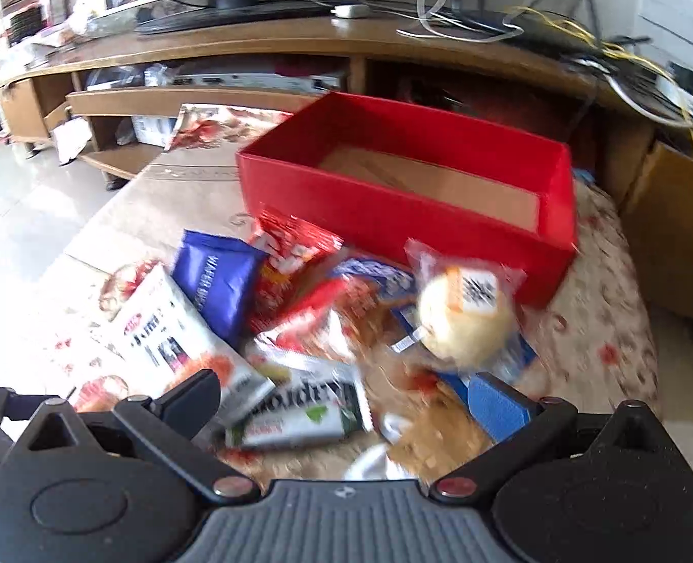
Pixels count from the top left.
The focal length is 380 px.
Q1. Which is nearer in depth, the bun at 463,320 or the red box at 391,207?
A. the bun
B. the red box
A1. A

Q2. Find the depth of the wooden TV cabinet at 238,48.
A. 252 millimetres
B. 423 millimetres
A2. B

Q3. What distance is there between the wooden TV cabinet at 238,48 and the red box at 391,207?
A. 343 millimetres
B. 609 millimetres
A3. A

